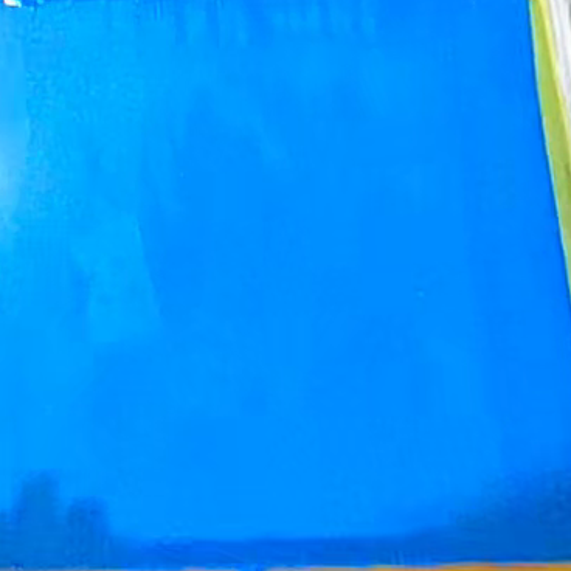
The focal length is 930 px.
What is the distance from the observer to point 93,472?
509 mm

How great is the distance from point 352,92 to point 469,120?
70 millimetres

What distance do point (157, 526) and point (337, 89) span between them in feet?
0.900

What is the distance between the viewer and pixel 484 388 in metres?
0.537

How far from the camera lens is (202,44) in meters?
0.559

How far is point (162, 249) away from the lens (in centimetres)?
53.3

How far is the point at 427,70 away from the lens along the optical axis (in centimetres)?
57.0

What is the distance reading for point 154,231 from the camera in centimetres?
53.4

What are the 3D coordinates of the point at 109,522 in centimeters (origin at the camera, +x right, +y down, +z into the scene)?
(-9.6, 12.6, 50.5)

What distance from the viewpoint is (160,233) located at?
0.534m

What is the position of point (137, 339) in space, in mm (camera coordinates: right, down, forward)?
(-85, 30, 525)

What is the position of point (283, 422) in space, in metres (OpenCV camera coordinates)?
(-0.003, 0.075, 0.530)

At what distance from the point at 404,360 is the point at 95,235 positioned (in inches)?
7.42

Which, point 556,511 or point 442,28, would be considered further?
point 442,28

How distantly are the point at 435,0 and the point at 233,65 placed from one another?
0.134 meters

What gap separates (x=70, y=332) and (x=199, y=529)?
12.7 centimetres

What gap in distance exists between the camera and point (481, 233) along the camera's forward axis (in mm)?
551

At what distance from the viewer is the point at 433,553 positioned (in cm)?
51.9

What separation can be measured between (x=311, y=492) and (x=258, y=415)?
49 millimetres
